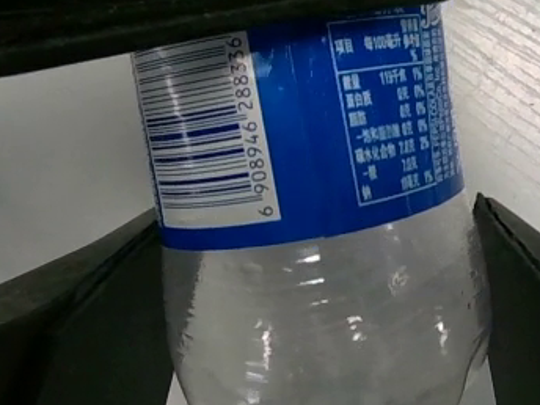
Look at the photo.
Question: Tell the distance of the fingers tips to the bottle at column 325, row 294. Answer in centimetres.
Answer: about 4 cm

